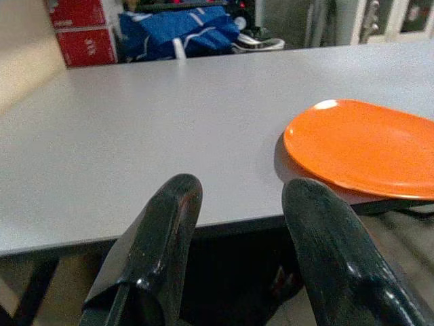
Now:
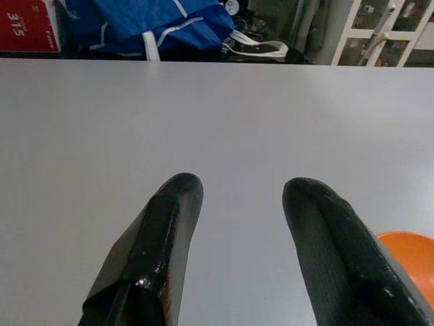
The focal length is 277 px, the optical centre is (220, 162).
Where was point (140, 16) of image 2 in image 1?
[170, 28]
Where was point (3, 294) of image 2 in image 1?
[104, 135]
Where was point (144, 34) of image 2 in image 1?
[173, 40]
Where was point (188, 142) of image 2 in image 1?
[204, 87]
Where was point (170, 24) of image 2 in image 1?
[191, 31]
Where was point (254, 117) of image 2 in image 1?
[252, 74]
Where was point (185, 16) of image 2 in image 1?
[201, 25]
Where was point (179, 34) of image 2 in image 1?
[199, 39]
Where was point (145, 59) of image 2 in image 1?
[175, 58]
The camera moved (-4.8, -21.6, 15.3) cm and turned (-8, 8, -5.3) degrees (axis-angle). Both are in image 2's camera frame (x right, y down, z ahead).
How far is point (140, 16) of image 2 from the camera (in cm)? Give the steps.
In image 1: (170, 28)
Lens distortion: small
With the camera's turn undone = (170, 28) rotated by (8, -8, 5.3) degrees = (139, -36)
Shift in y = -36 − 16 = -52 px
Pixels from centre = -36 − 162 = -198 px
Depth = (focal length × move down − pixels from centre × move ahead) / shift = (277 × (-21.6) − (-198) × 15.3) / (-52) = (-5983.2 − (-3029.4)) / (-52) = -2953.8 / (-52) = 56.8 cm
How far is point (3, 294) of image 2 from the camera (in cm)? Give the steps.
In image 1: (104, 135)
Lens distortion: small
With the camera's turn undone = (104, 135) rotated by (8, -8, 5.3) degrees = (57, 78)
Shift in y = 78 − 294 = -216 px
Pixels from centre = 78 − 162 = -84 px
Depth = (focal length × move down − pixels from centre × move ahead) / shift = (277 × (-21.6) − (-84) × 15.3) / (-216) = (-5983.2 − (-1285.2)) / (-216) = -4698 / (-216) = 21.8 cm
